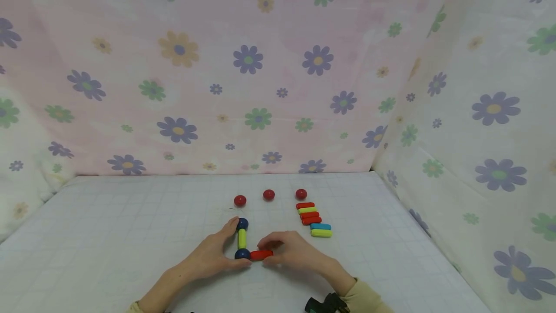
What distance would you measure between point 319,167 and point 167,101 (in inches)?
19.87

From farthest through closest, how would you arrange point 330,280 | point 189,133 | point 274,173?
point 274,173 > point 189,133 > point 330,280

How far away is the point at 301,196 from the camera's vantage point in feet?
2.005

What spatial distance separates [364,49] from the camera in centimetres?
45.3

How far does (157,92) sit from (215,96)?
12.4 centimetres

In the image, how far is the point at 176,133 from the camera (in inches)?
21.15

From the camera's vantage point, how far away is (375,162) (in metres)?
0.769

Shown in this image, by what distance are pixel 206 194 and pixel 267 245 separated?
246 millimetres

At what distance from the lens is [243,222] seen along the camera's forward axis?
508 millimetres

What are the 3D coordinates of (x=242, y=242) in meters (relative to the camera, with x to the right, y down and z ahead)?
(-0.072, 0.219, 0.472)

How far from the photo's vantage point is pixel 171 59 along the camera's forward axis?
1.317 ft

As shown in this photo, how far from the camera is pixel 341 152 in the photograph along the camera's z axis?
671mm

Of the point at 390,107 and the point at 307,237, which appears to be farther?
the point at 390,107

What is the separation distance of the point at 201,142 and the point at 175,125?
3.27 inches

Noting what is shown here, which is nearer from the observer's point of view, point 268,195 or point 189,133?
point 189,133

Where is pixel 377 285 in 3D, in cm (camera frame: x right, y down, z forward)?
(22.7, 31.1, 44.2)

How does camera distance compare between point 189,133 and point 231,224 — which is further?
point 189,133

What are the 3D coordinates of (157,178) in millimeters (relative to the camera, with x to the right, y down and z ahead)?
(-366, 76, 644)

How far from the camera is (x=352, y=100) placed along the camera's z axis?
539 millimetres

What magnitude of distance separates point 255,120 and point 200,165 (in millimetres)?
248

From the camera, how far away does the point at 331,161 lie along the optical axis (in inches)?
27.66

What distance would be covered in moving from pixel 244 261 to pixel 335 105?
46.7 centimetres

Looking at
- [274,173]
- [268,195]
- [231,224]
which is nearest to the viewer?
[231,224]
